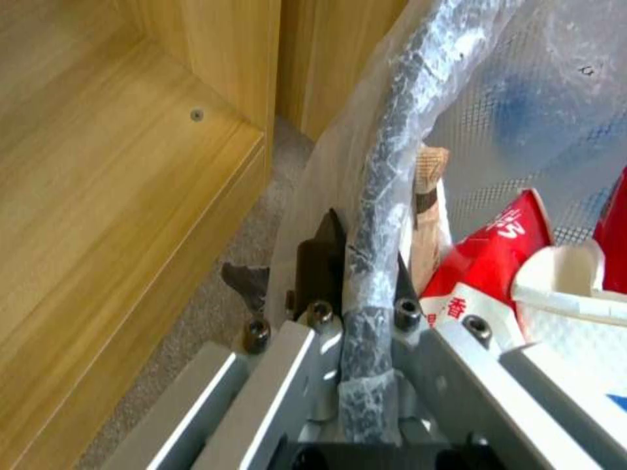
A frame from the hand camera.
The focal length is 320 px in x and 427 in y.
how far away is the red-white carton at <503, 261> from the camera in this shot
17.7 cm
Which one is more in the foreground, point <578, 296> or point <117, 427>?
point <578, 296>
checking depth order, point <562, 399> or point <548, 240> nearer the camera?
point <562, 399>
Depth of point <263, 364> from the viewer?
8.1 cm
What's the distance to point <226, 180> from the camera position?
32.9 cm
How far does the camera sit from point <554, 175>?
19.3 cm
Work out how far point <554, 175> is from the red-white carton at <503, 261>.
5.9 cm
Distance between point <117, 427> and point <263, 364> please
31.5 cm
